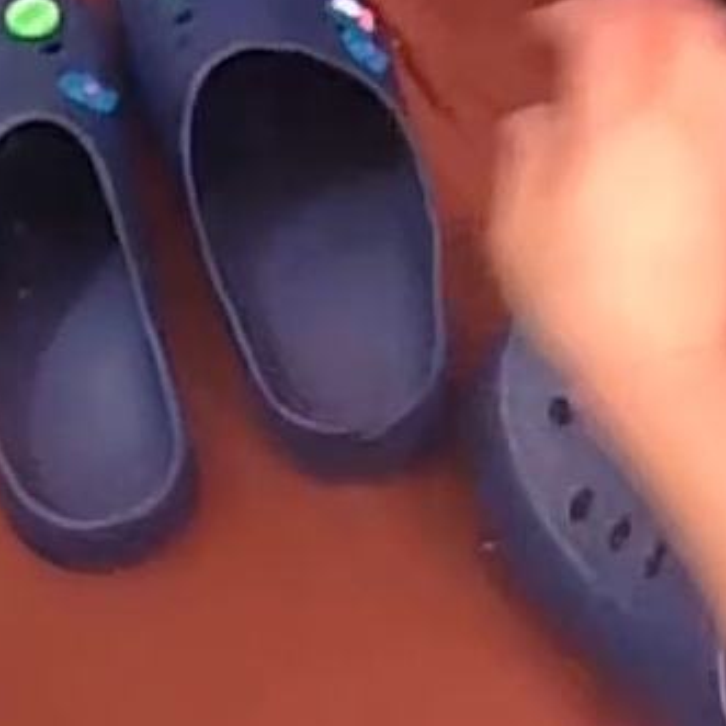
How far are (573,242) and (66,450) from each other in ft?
0.813

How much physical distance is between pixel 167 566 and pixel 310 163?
8.36 inches

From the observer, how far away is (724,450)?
44.2 cm

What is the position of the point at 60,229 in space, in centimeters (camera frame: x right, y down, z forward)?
(-14.6, -6.5, 73.6)

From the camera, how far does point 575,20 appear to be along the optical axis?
51.7 centimetres

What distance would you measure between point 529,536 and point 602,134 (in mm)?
180

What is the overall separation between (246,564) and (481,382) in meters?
0.126

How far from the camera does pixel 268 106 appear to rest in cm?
76.3

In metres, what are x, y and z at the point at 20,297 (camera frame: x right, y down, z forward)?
(-0.159, -0.031, 0.705)

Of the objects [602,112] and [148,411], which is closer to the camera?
[602,112]

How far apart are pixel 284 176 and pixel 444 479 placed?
17.4 centimetres

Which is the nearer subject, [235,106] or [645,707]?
[645,707]

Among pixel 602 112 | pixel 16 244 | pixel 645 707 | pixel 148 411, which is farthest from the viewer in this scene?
pixel 16 244

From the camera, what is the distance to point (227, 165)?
74.4cm

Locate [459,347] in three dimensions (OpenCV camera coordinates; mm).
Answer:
(41, -6, 661)

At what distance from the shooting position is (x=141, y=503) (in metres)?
0.619

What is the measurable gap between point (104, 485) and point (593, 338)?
24.0cm

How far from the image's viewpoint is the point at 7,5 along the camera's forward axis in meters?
0.708

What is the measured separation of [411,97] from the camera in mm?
762

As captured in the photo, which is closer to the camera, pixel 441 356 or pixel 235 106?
pixel 441 356

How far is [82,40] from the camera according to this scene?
700mm

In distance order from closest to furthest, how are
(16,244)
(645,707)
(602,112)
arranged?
1. (602,112)
2. (645,707)
3. (16,244)

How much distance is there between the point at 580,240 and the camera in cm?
47.6
